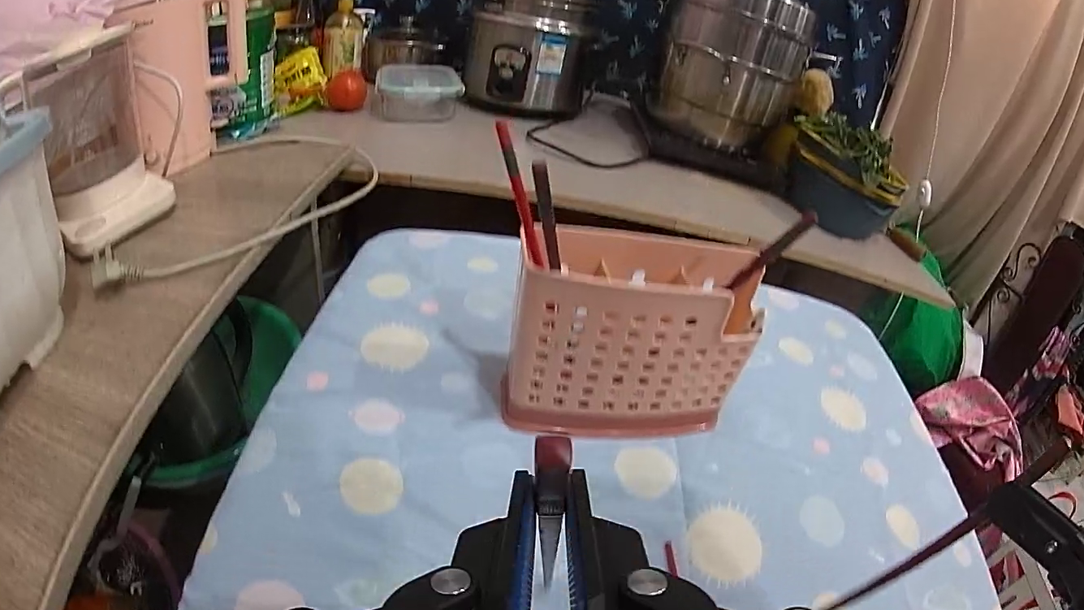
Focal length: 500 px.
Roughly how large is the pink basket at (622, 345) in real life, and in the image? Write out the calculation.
Actual span ≈ 15.9 cm
Edge pixels: (622, 435), (648, 236)
Span in pixels = √((648 − 622)² + (435 − 236)²) = 201 px
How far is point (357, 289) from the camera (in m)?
0.487
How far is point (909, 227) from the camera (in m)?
0.962
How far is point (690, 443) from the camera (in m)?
0.403
